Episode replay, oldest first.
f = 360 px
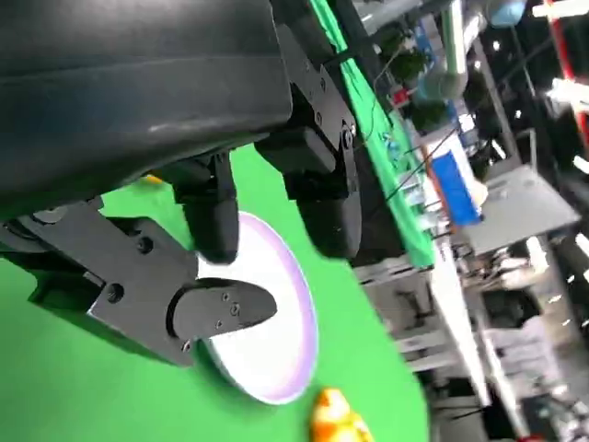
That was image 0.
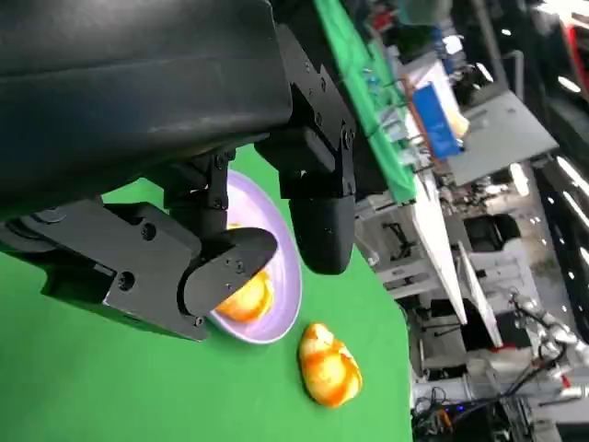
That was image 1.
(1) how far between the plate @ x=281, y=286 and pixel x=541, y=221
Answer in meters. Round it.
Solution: 5.4 m
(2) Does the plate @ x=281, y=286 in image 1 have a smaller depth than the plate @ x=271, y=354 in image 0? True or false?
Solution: False
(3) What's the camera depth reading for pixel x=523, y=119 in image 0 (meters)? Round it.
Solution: 5.2 m
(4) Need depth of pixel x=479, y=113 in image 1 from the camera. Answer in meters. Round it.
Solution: 1.5 m
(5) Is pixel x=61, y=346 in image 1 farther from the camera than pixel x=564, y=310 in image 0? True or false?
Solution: False
